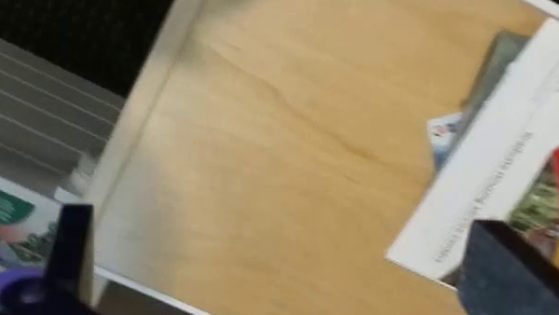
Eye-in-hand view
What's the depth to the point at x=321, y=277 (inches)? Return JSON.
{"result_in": 22.2}
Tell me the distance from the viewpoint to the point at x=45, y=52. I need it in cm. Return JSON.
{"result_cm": 119.2}
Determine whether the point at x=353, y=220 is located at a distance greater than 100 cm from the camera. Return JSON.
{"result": false}
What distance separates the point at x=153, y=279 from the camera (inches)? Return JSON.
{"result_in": 21.6}
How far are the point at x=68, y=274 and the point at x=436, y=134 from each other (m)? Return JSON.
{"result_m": 0.441}
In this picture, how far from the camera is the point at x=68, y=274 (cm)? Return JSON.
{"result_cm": 12.1}
